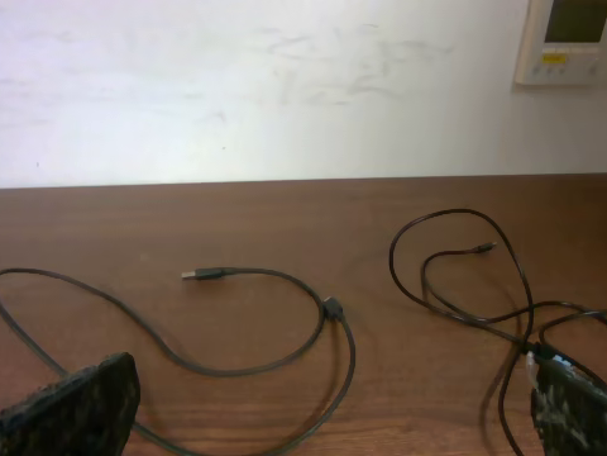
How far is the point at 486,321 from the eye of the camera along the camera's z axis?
347 mm

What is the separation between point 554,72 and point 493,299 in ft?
1.27

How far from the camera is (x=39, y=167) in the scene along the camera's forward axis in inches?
24.62

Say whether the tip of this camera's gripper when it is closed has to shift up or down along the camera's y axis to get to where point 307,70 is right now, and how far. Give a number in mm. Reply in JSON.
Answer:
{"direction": "up", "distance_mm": 249}

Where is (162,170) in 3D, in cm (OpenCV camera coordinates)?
(-20.8, -8.6, 62.9)

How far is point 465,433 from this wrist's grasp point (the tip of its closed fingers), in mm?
216

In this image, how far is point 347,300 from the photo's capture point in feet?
1.25

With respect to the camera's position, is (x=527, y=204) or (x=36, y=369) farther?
(x=527, y=204)

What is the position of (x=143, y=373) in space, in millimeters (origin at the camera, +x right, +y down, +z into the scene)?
(-119, 109, 318)

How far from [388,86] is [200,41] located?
0.26m

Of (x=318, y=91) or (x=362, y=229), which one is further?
(x=318, y=91)

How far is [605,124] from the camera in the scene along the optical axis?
1.976 feet

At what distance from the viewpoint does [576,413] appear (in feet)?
0.24

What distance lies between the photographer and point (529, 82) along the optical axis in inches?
22.14

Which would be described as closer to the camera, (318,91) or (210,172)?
(318,91)

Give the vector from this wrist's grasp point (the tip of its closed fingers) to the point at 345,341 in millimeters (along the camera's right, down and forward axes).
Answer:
(27, 58, 241)

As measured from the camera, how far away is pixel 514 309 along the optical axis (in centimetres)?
36.0

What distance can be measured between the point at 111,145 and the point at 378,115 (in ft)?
1.27

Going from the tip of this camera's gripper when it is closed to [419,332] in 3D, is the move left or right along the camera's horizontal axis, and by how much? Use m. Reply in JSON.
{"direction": "right", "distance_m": 0.090}

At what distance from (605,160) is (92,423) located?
78.3cm

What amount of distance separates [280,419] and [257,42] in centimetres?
45.9

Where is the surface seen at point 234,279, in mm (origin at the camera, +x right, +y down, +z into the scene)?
(-68, 51, 419)

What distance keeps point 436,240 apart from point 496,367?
0.19 meters

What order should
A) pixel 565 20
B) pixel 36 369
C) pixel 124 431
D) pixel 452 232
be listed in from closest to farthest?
pixel 124 431, pixel 36 369, pixel 452 232, pixel 565 20

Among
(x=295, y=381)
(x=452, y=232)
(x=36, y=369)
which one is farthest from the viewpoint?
(x=452, y=232)

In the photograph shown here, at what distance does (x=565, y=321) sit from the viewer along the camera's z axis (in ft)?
1.12

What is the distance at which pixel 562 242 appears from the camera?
0.46 metres
